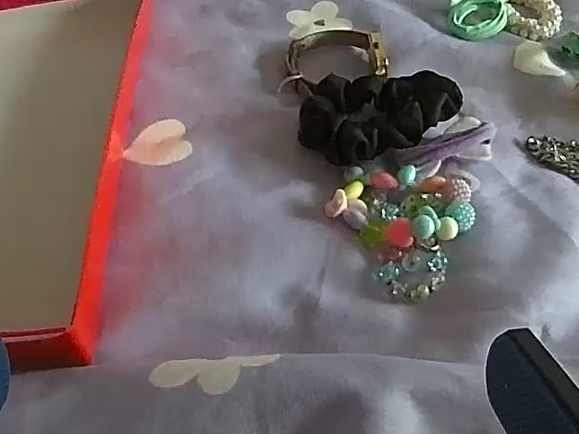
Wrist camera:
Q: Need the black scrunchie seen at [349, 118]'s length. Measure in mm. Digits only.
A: 81
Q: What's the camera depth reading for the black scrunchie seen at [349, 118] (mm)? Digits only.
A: 270
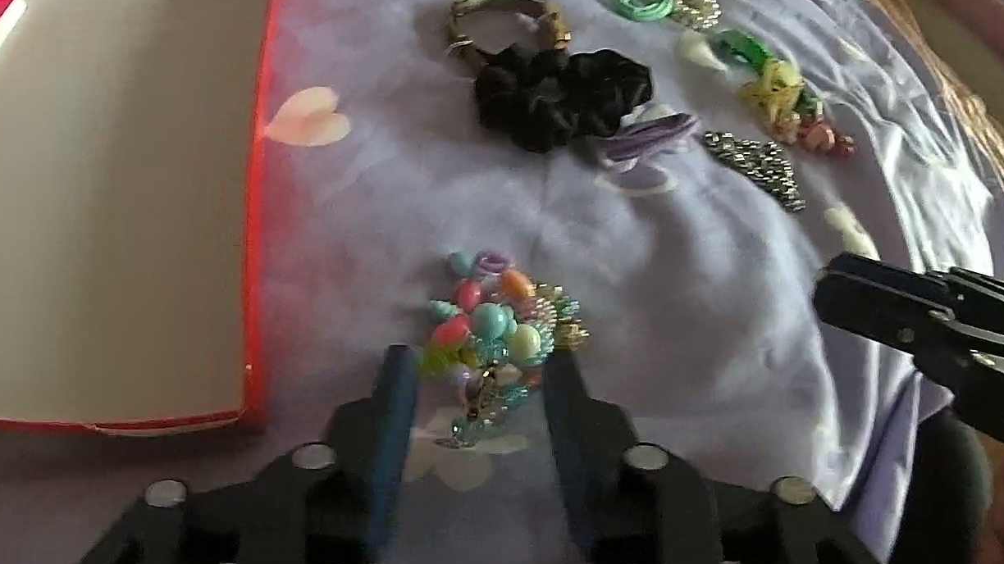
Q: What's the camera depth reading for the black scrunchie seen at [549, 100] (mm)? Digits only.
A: 205
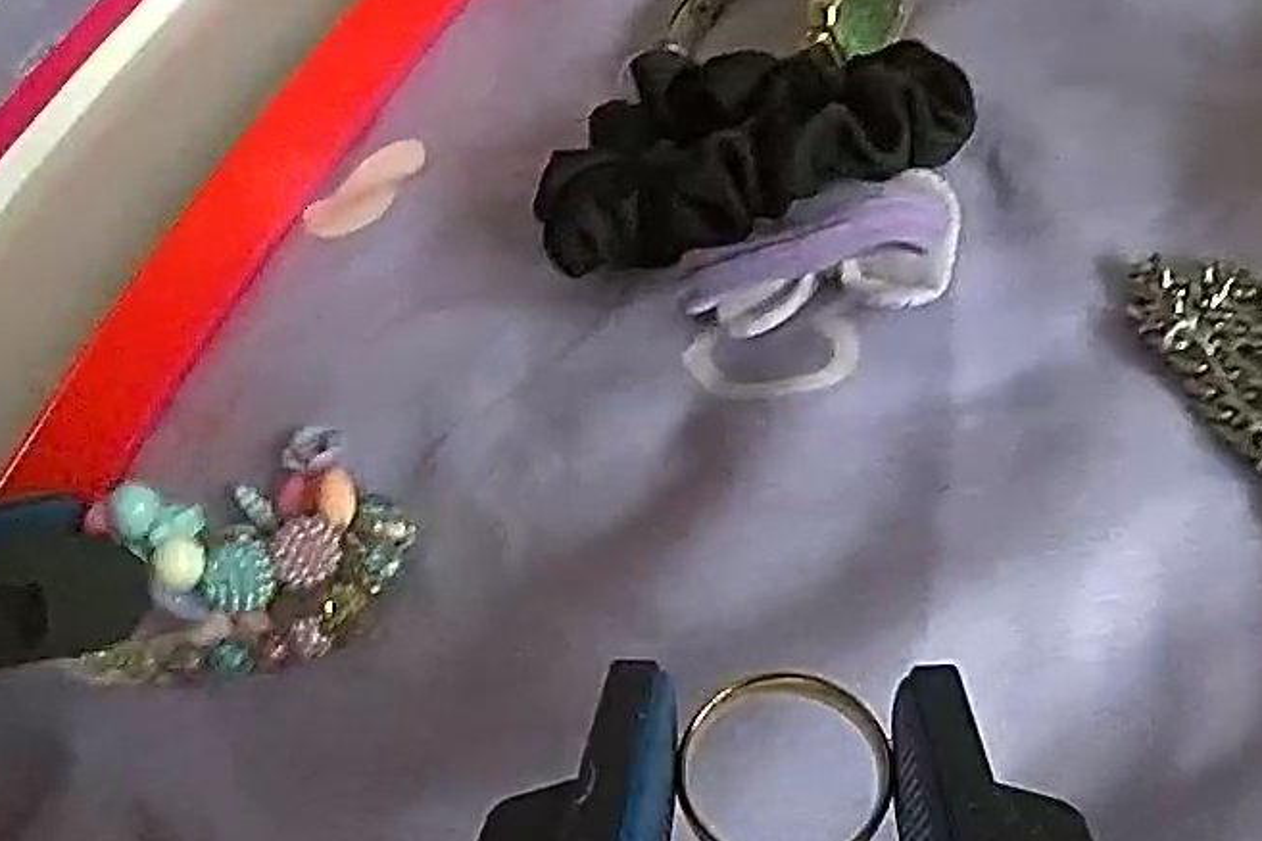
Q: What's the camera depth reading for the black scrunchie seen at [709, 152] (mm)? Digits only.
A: 215
